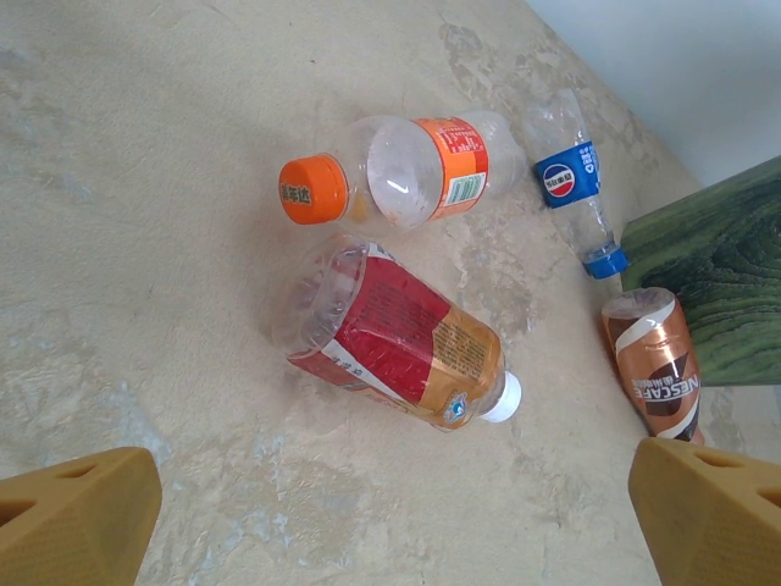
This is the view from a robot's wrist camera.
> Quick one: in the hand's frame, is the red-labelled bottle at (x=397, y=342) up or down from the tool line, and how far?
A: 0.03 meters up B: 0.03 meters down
B
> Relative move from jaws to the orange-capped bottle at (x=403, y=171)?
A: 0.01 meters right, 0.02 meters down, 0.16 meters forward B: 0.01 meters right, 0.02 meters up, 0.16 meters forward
B
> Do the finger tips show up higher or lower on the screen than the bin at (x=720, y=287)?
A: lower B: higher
A
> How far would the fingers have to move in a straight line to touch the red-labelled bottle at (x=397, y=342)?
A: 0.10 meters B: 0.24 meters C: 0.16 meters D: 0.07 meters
A
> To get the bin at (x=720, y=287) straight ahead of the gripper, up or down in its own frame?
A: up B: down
B
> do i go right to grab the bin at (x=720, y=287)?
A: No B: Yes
B
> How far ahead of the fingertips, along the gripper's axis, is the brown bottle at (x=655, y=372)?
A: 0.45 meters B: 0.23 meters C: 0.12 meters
B
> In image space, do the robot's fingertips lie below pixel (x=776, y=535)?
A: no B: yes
A
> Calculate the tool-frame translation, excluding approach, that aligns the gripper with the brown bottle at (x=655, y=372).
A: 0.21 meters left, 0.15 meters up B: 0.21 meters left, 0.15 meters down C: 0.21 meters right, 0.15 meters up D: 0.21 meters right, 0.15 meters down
D
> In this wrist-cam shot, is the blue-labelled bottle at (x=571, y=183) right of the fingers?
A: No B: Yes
B
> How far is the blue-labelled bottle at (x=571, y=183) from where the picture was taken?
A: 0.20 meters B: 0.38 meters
B
